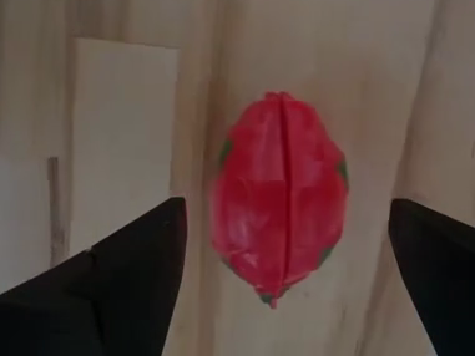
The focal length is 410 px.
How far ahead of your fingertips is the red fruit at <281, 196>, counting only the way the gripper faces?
0.8 centimeters
